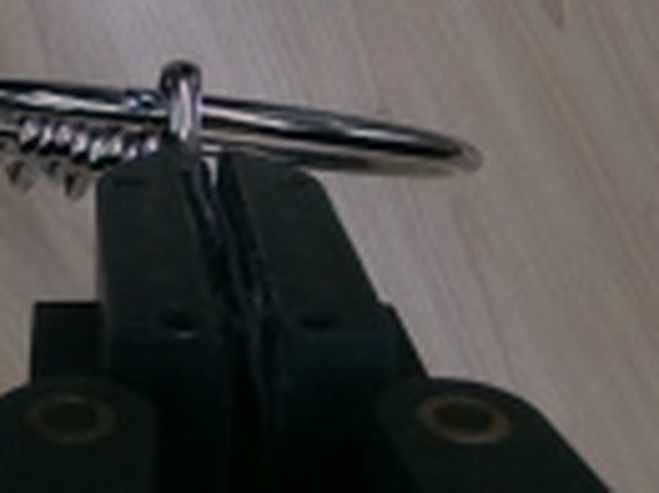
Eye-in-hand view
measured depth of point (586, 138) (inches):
14
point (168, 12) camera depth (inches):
13
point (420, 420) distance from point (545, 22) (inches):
12
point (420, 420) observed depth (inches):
3
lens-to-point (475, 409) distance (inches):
3
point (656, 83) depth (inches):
14
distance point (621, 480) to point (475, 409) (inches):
12
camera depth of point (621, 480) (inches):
15
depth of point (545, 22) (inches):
14
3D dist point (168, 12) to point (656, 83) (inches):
6
